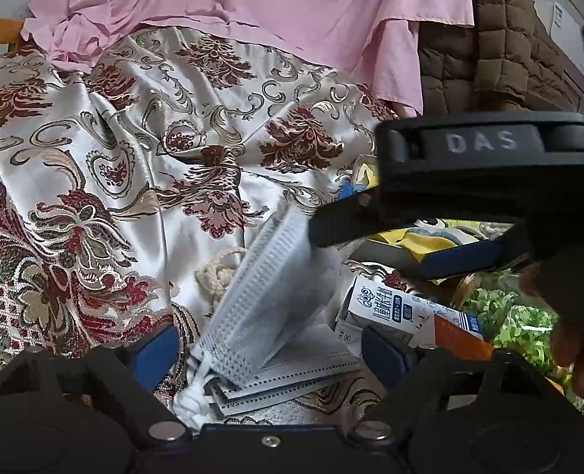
> What distance is the milk carton at pixel (385, 304) from the camera at in millimeters? Roughly is fine.
243 mm
> Between the milk carton at pixel (385, 304) and the brocade cloth at pixel (78, 183), what's the distance in millimeters? Roughly is fine.
228 mm
> What's the camera depth reading for the brocade cloth at pixel (78, 183) in millimeters? Roughly is fine.
202 mm
> What's the camera depth reading for the grey face masks at pixel (272, 296) in millimeters? Roughly is fine.
143 mm
> Tell me which of the spot at (569, 304) and the spot at (303, 116) sits nearer to the lens.
the spot at (569, 304)
